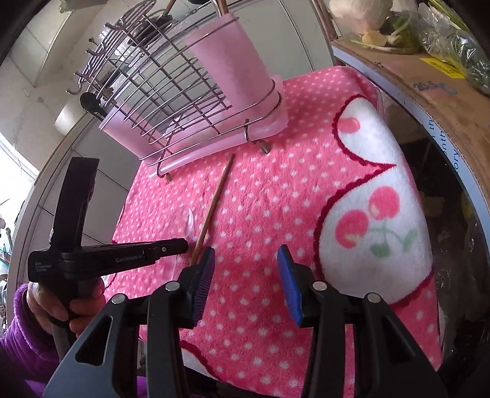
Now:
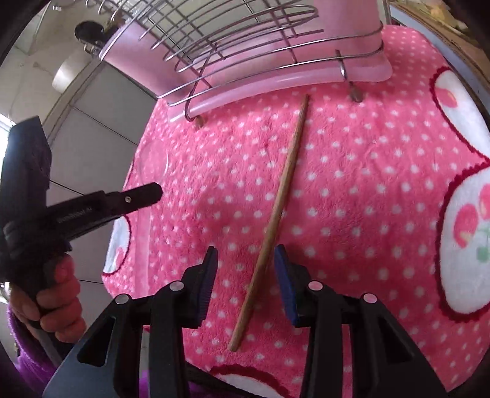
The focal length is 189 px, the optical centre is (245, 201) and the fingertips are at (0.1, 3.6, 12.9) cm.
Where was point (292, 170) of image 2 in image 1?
[213, 209]
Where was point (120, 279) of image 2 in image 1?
[115, 285]
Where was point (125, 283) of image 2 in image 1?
[119, 287]
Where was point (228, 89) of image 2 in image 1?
[183, 155]
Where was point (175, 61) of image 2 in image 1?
[147, 137]
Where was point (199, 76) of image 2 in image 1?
[164, 147]
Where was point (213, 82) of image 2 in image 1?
[173, 150]
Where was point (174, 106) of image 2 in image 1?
[151, 166]
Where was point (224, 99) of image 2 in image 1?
[182, 161]
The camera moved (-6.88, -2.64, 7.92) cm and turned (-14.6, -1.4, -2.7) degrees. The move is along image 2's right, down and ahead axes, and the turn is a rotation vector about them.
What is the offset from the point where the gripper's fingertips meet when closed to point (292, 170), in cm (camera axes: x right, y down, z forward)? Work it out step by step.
Same point in image 1: (213, 209)
Lens distortion: small
Corrected for the turn = (213, 209) rotated by (14.6, 1.4, 2.7) degrees = (218, 159)
Shift in x = 218 − 292 = -74 px
Pixels from centre = 218 − 245 = -27 px
Depth = (focal length × move right − pixels from centre × move ahead) / shift = (189 × (-6.88) − (-27) × 7.92) / (-74) = (-1300.32 − (-213.84)) / (-74) = -1086.48 / (-74) = 14.7 cm
Right of the camera = (x − centre x) × depth / focal length = (292 − 245) × 14.7 / 189 = 3.7 cm
Down from the camera = (y − centre y) × depth / focal length = (170 − 201) × 14.7 / 189 = -2.4 cm
Offset = (right, down, depth) − fingertips = (3.7, -2.4, 14.7) − (0.1, 3.6, 12.9) = (3.6, -6.0, 1.8) cm
Between the fingers? no
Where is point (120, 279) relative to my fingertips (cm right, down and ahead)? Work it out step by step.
Same point in image 1: (115, 285)
Lens distortion: too large to triangulate
Depth by eye ≈ 21.2 cm
Right of the camera ≈ -18.0 cm
Down from the camera ≈ 11.3 cm
Offset = (right, down, depth) − fingertips = (-18.0, 11.3, 21.2) − (0.1, 3.6, 12.9) = (-18.1, 7.7, 8.3) cm
Between the fingers? no
